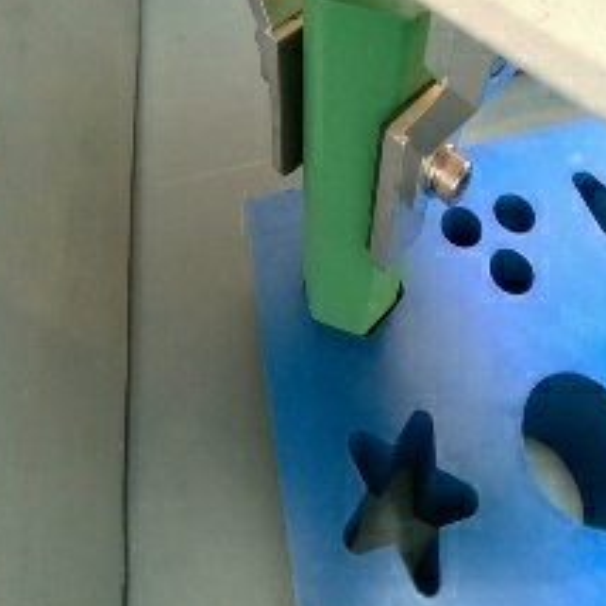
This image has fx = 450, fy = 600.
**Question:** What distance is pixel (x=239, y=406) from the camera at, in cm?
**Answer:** about 22.2 centimeters

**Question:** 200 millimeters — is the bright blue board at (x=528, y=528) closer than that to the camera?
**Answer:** yes

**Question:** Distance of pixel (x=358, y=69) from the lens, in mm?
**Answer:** about 112 millimeters

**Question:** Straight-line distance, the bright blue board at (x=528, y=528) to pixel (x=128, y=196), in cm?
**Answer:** about 24.6 centimeters

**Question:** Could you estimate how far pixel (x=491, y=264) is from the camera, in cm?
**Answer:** about 19.3 centimeters

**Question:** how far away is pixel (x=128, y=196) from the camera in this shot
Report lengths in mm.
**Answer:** about 274 millimeters

